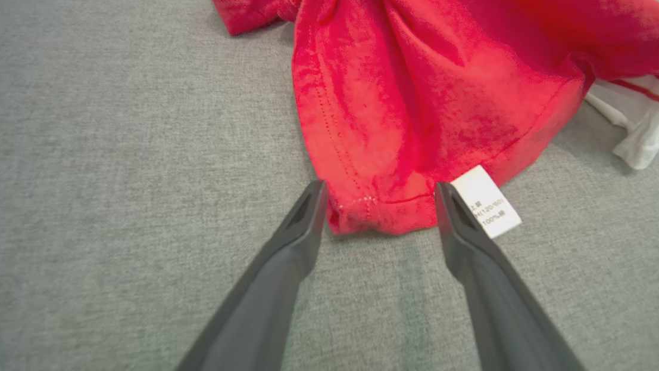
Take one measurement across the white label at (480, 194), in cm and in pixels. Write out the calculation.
Actual span ≈ 3.1 cm
Opposite edges: (465, 173), (507, 231)
Span in pixels = √((507 − 465)² + (231 − 173)²) = 72 px
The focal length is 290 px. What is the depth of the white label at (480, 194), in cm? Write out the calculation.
Depth = focal length × actual span / span in pixels = 290 × 3.1 / 72 = 12.5 cm
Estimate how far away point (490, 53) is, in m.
0.151
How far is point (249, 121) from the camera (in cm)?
14.3
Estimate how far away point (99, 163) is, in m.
0.115
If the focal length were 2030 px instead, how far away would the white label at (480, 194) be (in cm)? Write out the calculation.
Depth = focal length × actual span / span in pixels = 2030 × 3.1 / 72 = 87.4 cm
